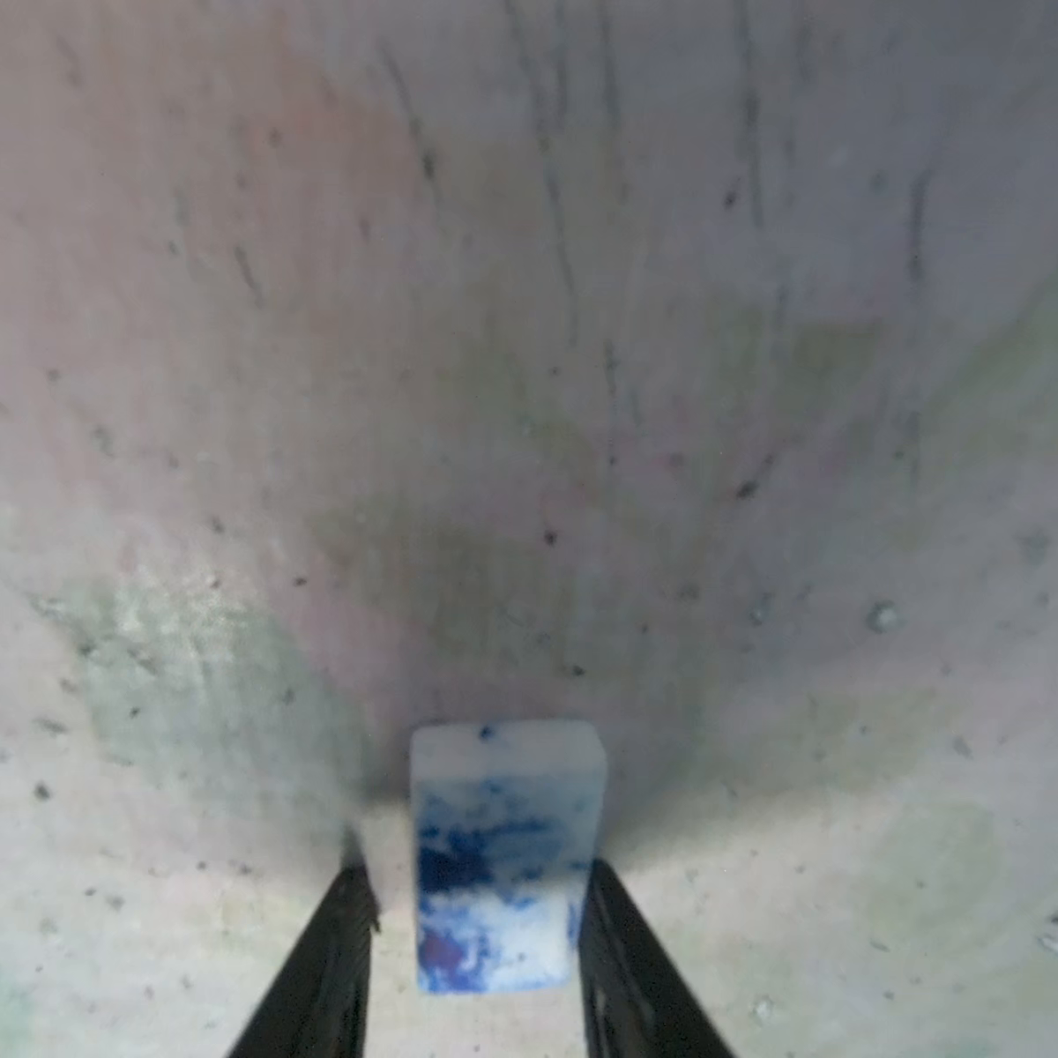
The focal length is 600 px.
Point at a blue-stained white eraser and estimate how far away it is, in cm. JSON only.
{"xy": [507, 784], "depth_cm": 7.6}
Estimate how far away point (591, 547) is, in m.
0.071
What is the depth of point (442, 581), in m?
0.071
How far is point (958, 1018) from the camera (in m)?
0.128
